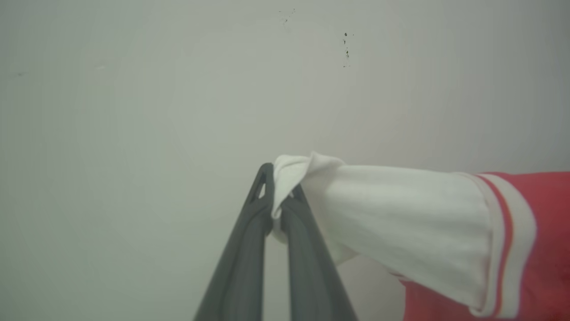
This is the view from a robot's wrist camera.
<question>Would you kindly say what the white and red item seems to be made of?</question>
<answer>It seems to be made of soft fabric.</answer>
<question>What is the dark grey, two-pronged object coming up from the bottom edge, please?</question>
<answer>A gripper</answer>
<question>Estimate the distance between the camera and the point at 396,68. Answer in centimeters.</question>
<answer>35.5 cm or so.</answer>
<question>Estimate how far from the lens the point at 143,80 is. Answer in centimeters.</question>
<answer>About 40.3 cm from the camera.</answer>
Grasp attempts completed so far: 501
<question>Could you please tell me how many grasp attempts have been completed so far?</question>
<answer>So far, 501 grasp attempts have been completed.</answer>
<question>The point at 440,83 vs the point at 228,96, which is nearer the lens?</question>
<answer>Closer: the point at 440,83</answer>
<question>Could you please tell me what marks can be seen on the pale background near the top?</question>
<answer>There are a few small dark specks on it.</answer>
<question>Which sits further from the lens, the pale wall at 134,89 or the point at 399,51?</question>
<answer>The farther one is the pale wall at 134,89.</answer>
